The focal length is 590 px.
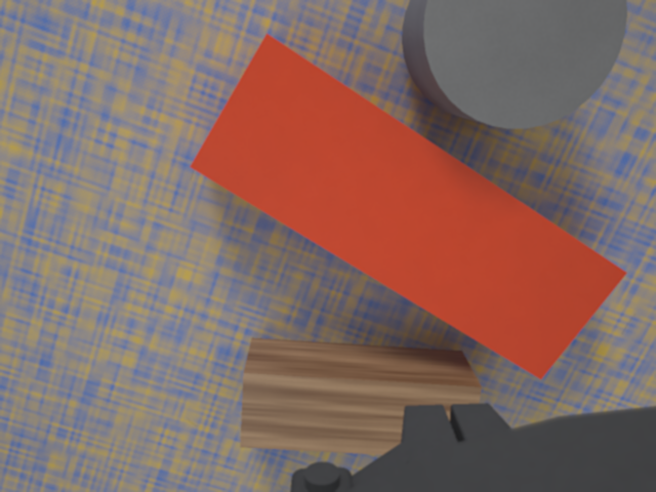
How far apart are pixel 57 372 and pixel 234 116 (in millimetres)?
122

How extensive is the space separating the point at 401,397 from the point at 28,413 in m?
0.141

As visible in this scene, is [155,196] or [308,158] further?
[155,196]

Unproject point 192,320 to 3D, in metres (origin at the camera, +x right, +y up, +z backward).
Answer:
(-0.049, -0.027, -0.216)

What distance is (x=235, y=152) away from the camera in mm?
173

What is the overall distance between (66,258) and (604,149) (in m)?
0.190

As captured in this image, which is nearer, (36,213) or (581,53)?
(581,53)

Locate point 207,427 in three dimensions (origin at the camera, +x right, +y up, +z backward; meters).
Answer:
(-0.046, -0.070, -0.229)

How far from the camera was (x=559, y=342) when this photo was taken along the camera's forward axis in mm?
192

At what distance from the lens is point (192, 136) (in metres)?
0.198

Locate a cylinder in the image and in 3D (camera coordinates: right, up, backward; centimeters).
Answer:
[511,55], at (4.8, 5.0, -15.5)

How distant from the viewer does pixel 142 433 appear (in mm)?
229

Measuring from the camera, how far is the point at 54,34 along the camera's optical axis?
0.618 feet

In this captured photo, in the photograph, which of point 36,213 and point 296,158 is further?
point 36,213

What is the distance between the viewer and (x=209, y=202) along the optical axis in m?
0.204

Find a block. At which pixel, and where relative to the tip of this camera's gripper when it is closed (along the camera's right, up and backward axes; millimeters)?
(403, 210), offset (3, 40, -82)

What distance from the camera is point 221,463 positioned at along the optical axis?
0.233 metres

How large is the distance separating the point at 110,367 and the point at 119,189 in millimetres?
68

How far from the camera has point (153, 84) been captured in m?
0.193
